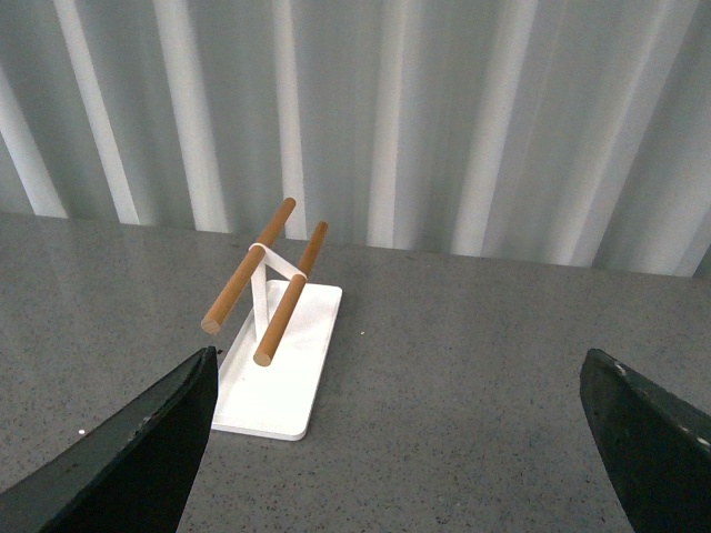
[INFO] depth to pixel x=469, y=332: 56.6 cm
[INFO] pixel x=60, y=469/pixel x=599, y=390 farther from lens: pixel x=599, y=390
[INFO] more remote of pixel x=452, y=352 and pixel x=662, y=486: pixel x=452, y=352
[INFO] estimated 3D distance, pixel x=42, y=61 to pixel x=60, y=469: 81.7 cm
[INFO] pixel x=27, y=294 depth estimate: 59.2 cm
